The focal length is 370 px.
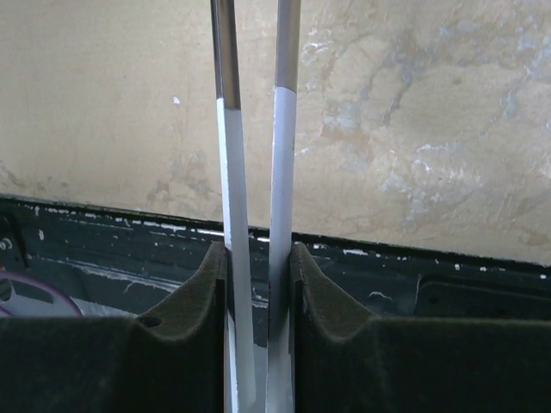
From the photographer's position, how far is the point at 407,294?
0.27 meters

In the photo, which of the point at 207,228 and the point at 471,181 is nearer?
the point at 471,181

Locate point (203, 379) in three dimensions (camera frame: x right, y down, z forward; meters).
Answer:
(-0.014, 0.034, 0.072)

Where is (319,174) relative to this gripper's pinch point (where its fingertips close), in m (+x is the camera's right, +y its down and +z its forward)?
(0.035, -0.040, 0.107)

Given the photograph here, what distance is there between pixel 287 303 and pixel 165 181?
209 mm

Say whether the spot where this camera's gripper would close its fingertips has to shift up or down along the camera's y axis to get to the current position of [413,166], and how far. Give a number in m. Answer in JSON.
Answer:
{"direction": "up", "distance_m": 0.043}

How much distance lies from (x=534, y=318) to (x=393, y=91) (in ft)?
0.55

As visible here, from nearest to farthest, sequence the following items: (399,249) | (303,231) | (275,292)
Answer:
1. (275,292)
2. (399,249)
3. (303,231)

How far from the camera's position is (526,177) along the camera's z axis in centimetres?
21.4

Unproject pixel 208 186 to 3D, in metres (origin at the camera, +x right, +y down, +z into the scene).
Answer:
(-0.053, -0.016, 0.293)

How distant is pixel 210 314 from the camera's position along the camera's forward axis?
8.1 centimetres

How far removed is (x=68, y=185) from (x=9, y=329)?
36.3 cm

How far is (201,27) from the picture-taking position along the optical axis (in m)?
0.24

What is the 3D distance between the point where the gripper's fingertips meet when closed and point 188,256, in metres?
0.19

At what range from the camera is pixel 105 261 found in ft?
1.21

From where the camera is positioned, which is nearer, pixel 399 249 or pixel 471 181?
pixel 471 181

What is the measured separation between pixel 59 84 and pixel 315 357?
1.068 ft

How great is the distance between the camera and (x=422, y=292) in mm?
260

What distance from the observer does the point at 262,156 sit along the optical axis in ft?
0.87

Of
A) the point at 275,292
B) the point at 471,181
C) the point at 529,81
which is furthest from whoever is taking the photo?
the point at 471,181

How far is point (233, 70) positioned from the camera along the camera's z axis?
0.13 metres

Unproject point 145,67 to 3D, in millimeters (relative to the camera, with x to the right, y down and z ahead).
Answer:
(-95, -102, 270)

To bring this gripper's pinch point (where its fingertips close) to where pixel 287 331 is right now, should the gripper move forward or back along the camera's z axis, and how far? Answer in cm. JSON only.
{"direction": "back", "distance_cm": 2.2}

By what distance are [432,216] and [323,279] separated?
0.534 feet

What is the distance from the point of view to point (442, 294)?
0.26 metres

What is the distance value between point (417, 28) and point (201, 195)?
18.9cm

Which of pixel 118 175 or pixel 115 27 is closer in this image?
pixel 115 27
